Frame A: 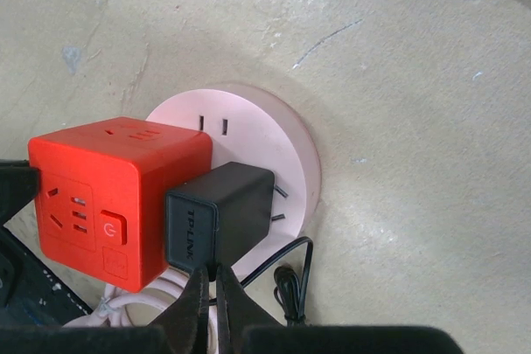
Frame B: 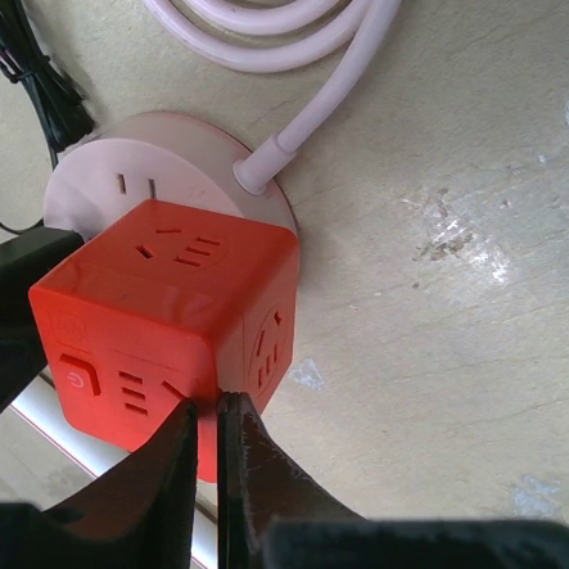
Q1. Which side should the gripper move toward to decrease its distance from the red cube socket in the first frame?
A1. left

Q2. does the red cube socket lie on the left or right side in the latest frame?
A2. left

